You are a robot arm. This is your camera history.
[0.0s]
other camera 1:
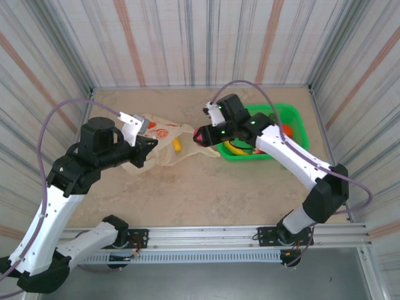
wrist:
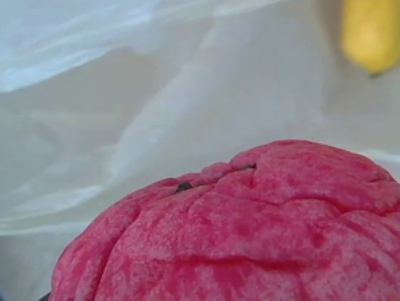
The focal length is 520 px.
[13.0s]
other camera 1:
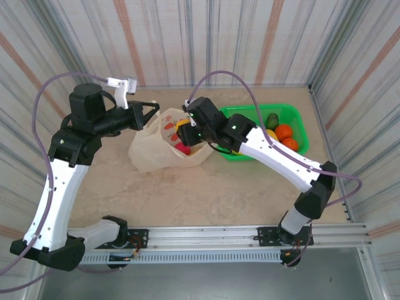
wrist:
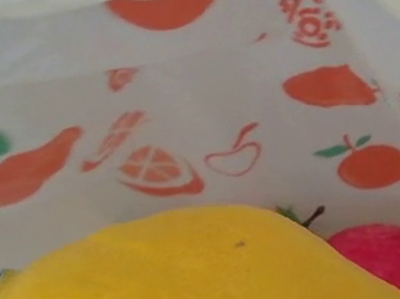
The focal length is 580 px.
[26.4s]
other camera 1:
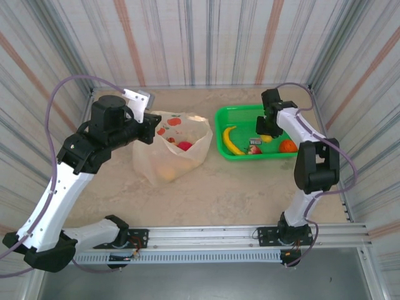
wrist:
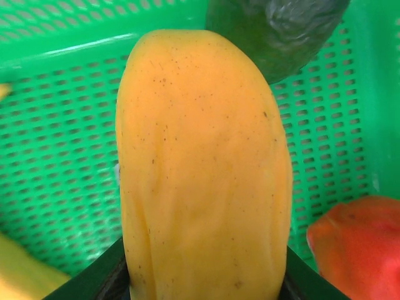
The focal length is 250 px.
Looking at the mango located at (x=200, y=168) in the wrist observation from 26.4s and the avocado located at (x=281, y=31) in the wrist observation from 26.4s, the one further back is the avocado.
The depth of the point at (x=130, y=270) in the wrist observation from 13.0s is 7.9 centimeters.
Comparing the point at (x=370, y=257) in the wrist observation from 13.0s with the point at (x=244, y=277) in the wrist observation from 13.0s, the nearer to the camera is the point at (x=244, y=277) in the wrist observation from 13.0s.
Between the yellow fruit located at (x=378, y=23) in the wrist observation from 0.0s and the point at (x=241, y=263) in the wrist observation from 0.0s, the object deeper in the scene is the yellow fruit located at (x=378, y=23) in the wrist observation from 0.0s.
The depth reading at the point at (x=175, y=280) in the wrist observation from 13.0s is 7.6 centimeters.
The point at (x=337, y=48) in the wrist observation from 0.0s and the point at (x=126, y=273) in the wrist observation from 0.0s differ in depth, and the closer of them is the point at (x=126, y=273) in the wrist observation from 0.0s.
